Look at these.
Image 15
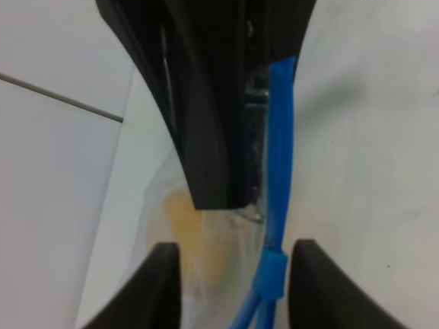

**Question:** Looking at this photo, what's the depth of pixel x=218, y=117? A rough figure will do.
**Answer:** 0.12 metres

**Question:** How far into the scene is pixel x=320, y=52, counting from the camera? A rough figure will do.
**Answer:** 0.29 metres

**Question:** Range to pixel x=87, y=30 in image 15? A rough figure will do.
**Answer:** 0.58 metres

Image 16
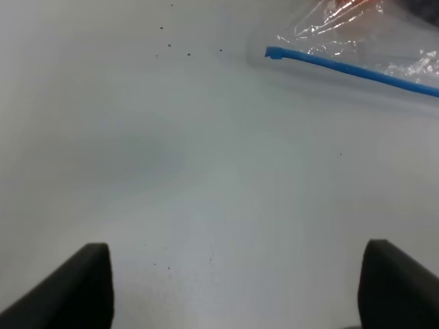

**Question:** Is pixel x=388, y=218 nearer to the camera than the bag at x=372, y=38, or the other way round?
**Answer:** pixel x=388, y=218

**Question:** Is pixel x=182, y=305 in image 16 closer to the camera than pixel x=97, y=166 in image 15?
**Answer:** yep

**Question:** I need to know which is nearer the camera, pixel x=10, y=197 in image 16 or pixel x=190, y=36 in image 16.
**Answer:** pixel x=10, y=197 in image 16

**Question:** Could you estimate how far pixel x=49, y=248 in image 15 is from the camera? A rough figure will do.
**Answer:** 0.53 metres

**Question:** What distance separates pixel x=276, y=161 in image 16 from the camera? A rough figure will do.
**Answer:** 0.40 metres

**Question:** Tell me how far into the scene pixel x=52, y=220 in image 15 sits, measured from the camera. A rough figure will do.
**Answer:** 0.53 metres

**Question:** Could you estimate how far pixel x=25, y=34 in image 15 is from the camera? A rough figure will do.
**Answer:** 0.53 metres

